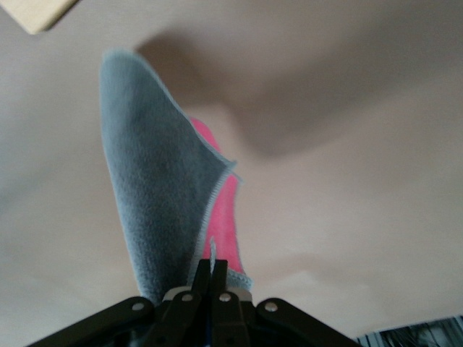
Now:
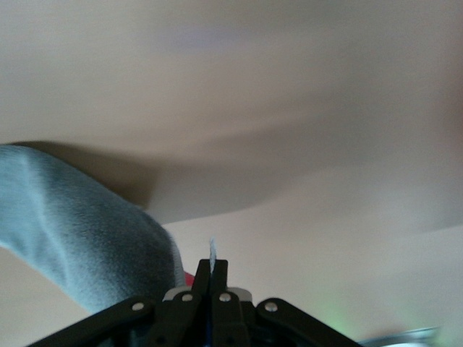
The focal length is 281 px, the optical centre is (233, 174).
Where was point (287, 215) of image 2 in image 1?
[441, 55]
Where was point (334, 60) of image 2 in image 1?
out of view
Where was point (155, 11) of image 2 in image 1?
out of view
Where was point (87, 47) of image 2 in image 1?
out of view
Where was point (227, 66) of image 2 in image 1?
out of view
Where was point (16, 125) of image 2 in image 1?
[207, 30]
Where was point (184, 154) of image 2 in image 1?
[332, 14]
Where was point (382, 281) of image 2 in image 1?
out of view
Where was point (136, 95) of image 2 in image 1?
out of view
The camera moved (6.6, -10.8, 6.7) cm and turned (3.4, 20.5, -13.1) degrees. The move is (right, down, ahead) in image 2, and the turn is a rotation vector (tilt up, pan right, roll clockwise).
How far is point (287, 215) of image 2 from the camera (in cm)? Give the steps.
Match in image 1: (441, 55)
Lens distortion: small
Corrected for the turn = (441, 55) rotated by (-3.4, -20.5, 13.1) degrees = (327, 123)
Parallax in y = 123 − 215 = -92 px
Pixels from centre = 123 − 174 = -51 px
Depth = (focal length × move down − pixels from centre × move ahead) ÷ parallax = (281 × (-10.8) − (-51) × 6.7) ÷ (-92) = (-3034.8 − (-341.7)) ÷ (-92) = -2693.1 ÷ (-92) = 29.3 cm
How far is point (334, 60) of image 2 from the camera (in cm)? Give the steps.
Match in image 1: out of view, so can't triangulate
Depth ≈ 20.6 cm
